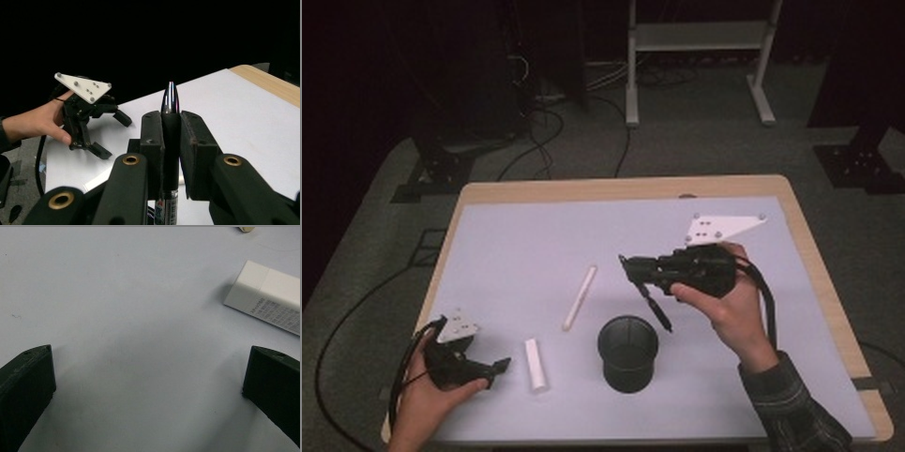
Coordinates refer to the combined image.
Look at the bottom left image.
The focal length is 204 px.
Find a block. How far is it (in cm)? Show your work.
Pixel: (284, 305)
Edge pixels: (276, 325), (295, 278)
Apparent size = √((295 − 276)² + (325 − 278)²) = 51 px
Real size ≈ 2.5 cm
Depth = focal length × real size / apparent size = 204 × 2.5 / 51 = 10.0 cm
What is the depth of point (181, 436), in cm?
9.0
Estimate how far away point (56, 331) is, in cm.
11.4
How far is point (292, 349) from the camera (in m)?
0.11
